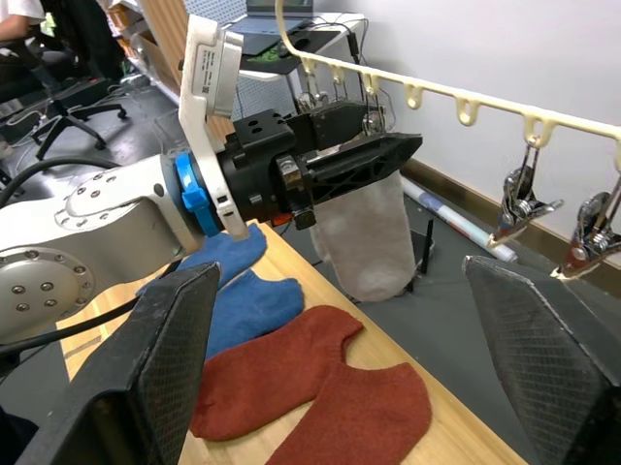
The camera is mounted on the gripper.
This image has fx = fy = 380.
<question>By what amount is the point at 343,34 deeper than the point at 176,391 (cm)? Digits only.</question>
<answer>105.8</answer>
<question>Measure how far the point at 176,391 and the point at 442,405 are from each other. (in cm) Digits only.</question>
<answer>30.8</answer>
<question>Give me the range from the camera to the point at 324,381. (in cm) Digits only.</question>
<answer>35.0</answer>
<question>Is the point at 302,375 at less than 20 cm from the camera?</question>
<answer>no</answer>
